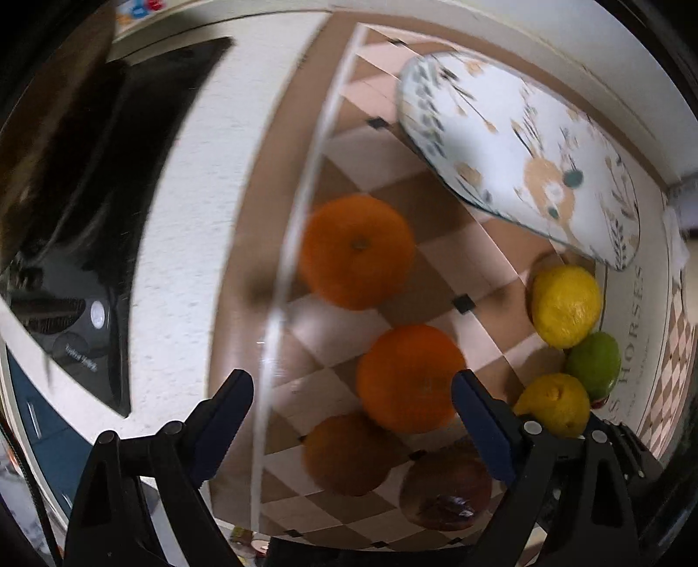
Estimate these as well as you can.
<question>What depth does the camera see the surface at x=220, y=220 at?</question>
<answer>The surface at x=220, y=220 sits about 6.7 inches away.</answer>
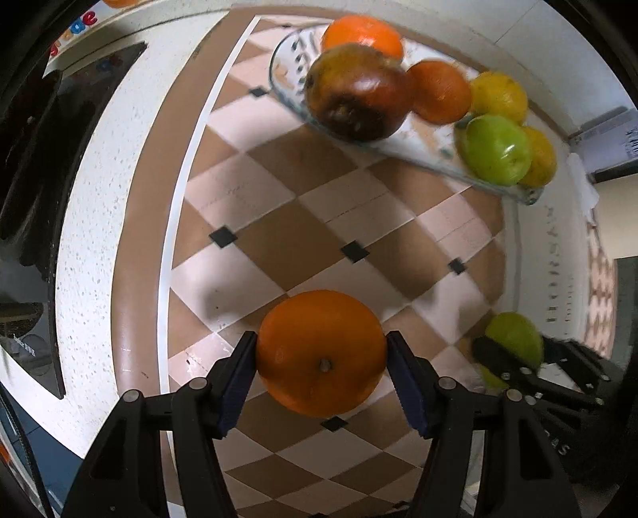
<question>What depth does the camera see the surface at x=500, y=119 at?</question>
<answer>The surface at x=500, y=119 sits about 4.6 inches away.</answer>
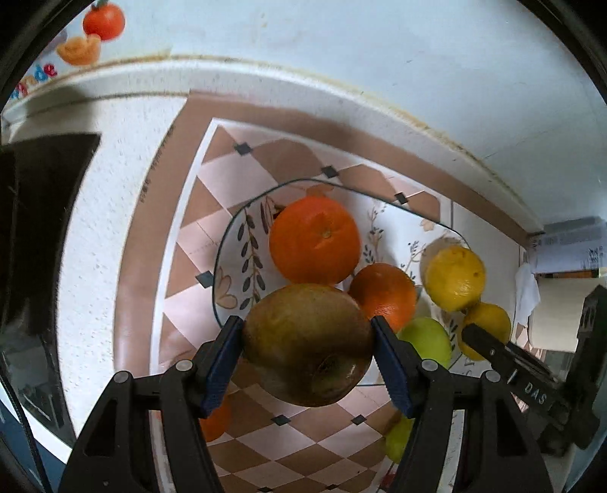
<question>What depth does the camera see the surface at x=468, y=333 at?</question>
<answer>The surface at x=468, y=333 sits about 6.2 inches away.</answer>
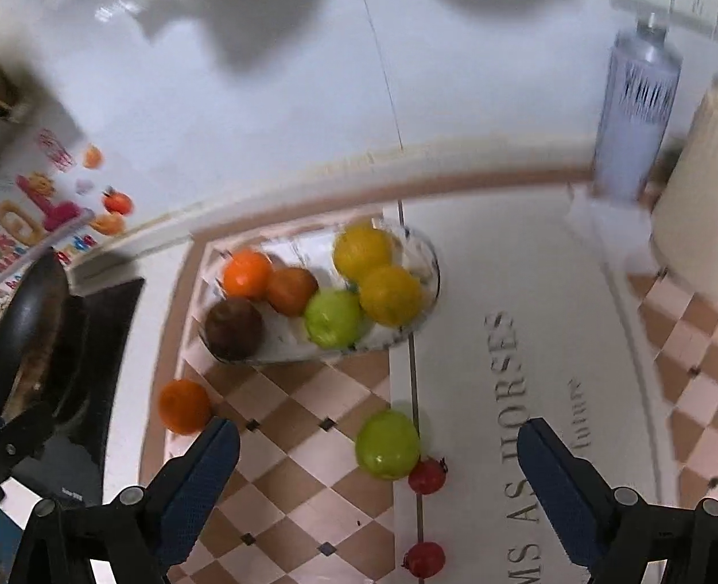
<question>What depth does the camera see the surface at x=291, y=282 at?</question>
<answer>The surface at x=291, y=282 sits about 13.6 inches away.</answer>
